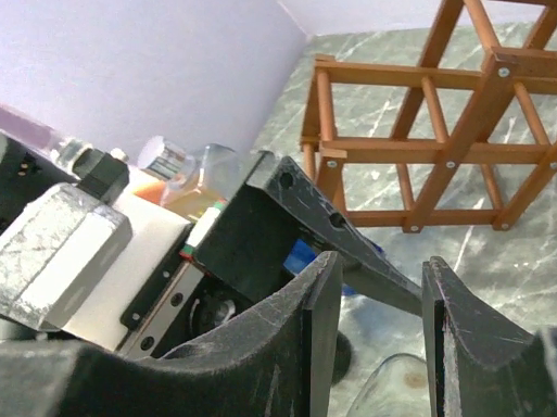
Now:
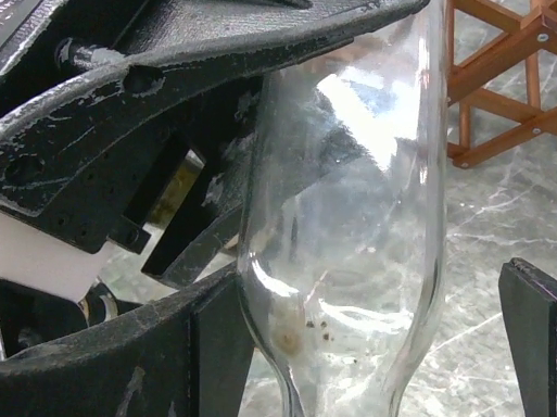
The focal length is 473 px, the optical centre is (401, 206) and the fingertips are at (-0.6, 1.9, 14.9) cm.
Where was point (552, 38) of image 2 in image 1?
[513, 70]
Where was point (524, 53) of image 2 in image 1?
[500, 94]
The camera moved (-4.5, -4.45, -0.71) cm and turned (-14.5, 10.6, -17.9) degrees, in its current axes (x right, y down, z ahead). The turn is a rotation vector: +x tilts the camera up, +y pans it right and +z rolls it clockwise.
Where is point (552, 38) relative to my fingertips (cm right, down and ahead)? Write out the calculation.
In image 1: (513, 70)
Lens distortion: small
Without the rotation = (513, 70) rotated by (14.5, -10.6, 17.9) degrees = (489, -31)
Disparity in y = -31 - 38 = -69 px
Pixels from centre = -31 - 206 = -237 px
Depth = (focal length * move down - pixels from centre * move ahead) / disparity = (473 * (-4.45) - (-237) * (-0.71)) / (-69) = (-2104.85 - 168.27) / (-69) = -2273.12 / (-69) = 32.9 cm
Right of the camera: about 10.6 cm
Down from the camera: about -11.8 cm
From the fingertips = (right, down, depth) - fingertips = (10.6, -11.8, 32.9) - (-0.6, 1.9, 14.9) = (11.2, -13.7, 18.0) cm
Would closing now pinch that exact spot? no
